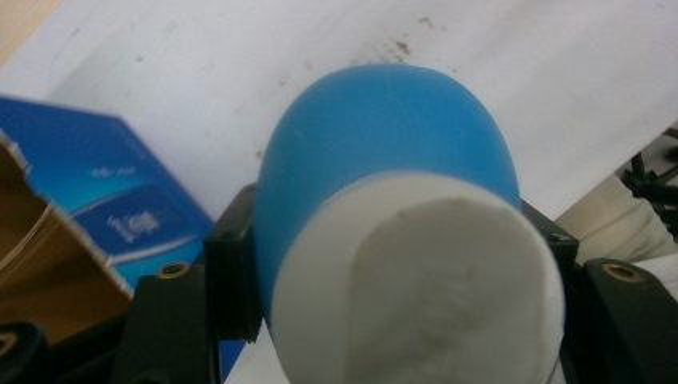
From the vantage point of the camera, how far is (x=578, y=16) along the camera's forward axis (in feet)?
1.102

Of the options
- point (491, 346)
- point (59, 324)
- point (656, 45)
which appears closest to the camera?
point (491, 346)

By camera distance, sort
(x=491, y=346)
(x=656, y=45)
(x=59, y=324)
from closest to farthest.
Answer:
(x=491, y=346) < (x=59, y=324) < (x=656, y=45)

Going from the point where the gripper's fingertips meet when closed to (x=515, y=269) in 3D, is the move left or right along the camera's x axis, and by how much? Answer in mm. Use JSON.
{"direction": "right", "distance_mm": 18}

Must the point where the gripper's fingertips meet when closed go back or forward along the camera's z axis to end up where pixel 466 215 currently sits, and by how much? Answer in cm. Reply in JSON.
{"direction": "back", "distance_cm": 5.7}

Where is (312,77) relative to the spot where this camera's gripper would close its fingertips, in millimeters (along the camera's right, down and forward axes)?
(-36, -121, 235)

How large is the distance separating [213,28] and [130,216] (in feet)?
0.668

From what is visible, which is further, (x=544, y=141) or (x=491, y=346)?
(x=544, y=141)

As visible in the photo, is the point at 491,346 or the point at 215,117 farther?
the point at 215,117

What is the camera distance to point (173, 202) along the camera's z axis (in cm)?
32.5

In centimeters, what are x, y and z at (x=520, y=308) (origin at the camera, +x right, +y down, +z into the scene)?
(3.0, 1.9, 5.6)

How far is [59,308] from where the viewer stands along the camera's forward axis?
0.879 feet

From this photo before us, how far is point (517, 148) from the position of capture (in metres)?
0.352

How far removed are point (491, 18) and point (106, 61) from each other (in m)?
0.388

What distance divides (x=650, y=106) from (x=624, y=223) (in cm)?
19.5

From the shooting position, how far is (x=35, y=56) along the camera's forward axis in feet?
1.147

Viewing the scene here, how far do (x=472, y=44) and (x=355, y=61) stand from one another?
0.116m

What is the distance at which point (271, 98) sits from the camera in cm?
35.1

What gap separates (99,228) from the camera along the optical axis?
223mm

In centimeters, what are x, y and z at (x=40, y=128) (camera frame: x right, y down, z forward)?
(-20.8, -4.4, 24.1)

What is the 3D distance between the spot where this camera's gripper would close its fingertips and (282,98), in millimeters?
267

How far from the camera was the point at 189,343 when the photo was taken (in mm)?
56

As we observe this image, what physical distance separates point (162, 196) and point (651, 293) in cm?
33.4

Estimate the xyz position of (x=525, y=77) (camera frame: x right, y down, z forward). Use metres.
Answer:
(0.188, -0.114, 0.344)

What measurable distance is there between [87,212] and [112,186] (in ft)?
0.145

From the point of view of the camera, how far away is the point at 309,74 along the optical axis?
13.66 inches
